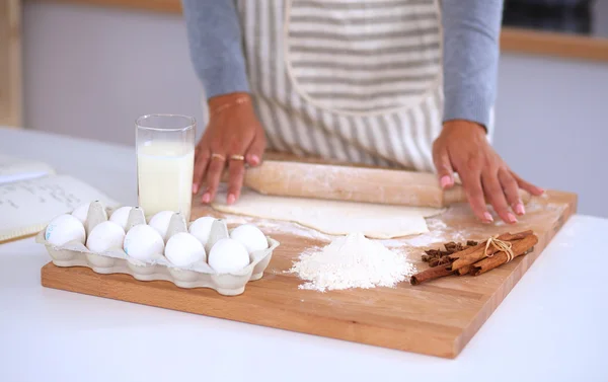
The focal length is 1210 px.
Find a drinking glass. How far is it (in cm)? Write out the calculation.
Pixel: (165, 163)
Endpoints: (165, 115), (165, 210)
Apparent size = 210 − 115 = 95 px
Real size ≈ 10.8 cm
Distance from the camera = focal length × real size / apparent size = 1210 × 10.8 / 95 = 137.6 cm
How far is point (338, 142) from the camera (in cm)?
177.6
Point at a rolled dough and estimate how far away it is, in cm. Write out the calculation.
Pixel: (333, 215)
Endpoints: (212, 203), (439, 213)
Apparent size = √((439 − 212)² + (213 − 203)²) = 227 px
Real size ≈ 28.2 cm
Distance from the camera = focal length × real size / apparent size = 1210 × 28.2 / 227 = 150.3 cm
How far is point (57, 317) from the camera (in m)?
1.196
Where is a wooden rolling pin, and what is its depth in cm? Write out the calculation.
Pixel: (351, 184)
Endpoints: (226, 175), (527, 200)
Apparent size = √((527 − 226)² + (200 − 175)²) = 302 px
Real size ≈ 38.7 cm
Distance from the camera = focal length × real size / apparent size = 1210 × 38.7 / 302 = 155.1 cm
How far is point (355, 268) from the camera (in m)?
1.258
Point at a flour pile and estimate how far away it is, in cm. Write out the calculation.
Pixel: (352, 265)
Endpoints: (289, 271), (410, 263)
Apparent size = √((410 − 289)² + (271 − 263)²) = 121 px
Real size ≈ 12.8 cm
Distance from the camera = focal length × real size / apparent size = 1210 × 12.8 / 121 = 128.0 cm
